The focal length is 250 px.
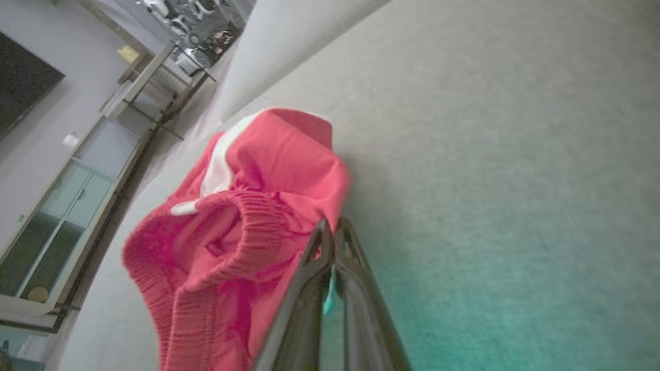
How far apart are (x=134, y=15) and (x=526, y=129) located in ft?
14.457

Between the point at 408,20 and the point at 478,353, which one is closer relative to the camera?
the point at 478,353

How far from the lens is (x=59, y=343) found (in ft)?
5.014

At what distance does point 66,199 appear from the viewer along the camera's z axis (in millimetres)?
1691

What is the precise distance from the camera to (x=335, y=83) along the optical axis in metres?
0.244

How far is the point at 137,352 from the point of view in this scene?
24.4cm

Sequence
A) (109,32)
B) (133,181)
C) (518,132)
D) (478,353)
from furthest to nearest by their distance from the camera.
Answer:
(109,32)
(133,181)
(518,132)
(478,353)

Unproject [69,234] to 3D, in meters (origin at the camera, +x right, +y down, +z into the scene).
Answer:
(-1.843, 0.201, 1.717)

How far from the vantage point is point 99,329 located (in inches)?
12.70

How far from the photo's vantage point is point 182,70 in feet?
10.033

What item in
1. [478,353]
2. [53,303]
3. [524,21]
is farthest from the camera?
[53,303]

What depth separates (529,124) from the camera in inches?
4.86

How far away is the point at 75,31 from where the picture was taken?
233.9 centimetres

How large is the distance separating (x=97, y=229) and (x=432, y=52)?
2.464 meters

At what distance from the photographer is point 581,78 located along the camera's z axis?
118mm

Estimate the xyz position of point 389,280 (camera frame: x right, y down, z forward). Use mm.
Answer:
(30, 39, 132)

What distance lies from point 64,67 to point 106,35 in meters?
0.744

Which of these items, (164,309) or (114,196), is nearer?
(164,309)

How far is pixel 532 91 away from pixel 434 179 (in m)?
0.067

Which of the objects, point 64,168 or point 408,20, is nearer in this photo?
point 408,20

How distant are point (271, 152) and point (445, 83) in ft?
0.405

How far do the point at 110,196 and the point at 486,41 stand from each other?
2530 millimetres

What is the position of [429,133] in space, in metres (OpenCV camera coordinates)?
(0.060, -0.044, 0.154)
